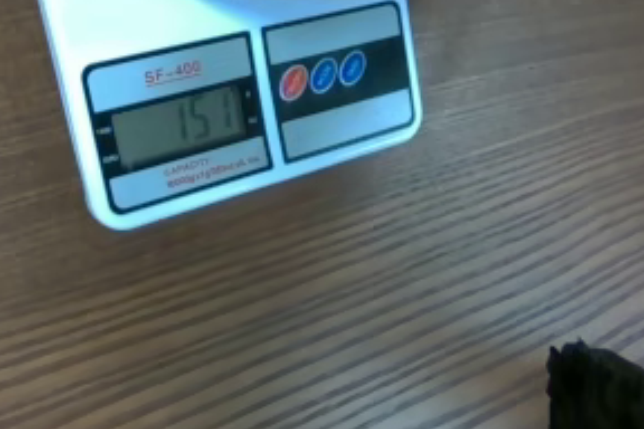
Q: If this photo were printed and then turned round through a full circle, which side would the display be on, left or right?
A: left
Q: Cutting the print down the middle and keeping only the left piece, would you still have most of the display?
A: yes
